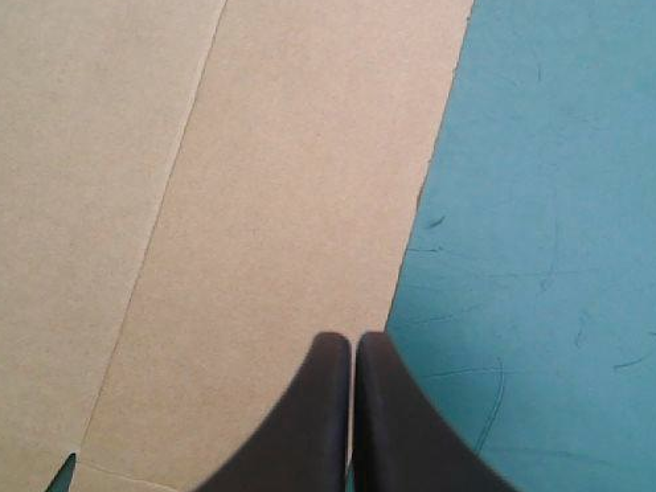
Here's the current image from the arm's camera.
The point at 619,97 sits 24.7 cm from the camera.
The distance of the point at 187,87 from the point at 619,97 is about 16.9 cm.
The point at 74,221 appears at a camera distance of 25.9 cm.
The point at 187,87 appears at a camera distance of 26.1 cm.
